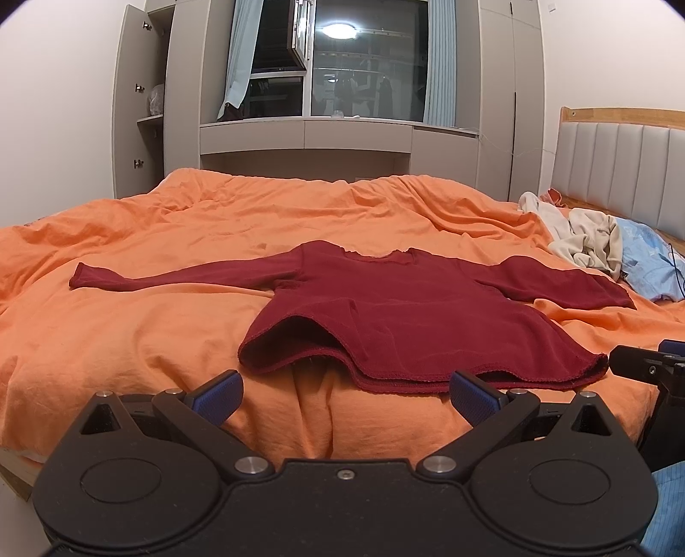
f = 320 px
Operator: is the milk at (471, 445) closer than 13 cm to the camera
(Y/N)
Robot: Not in the image
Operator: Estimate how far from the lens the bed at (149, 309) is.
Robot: 27.5 cm
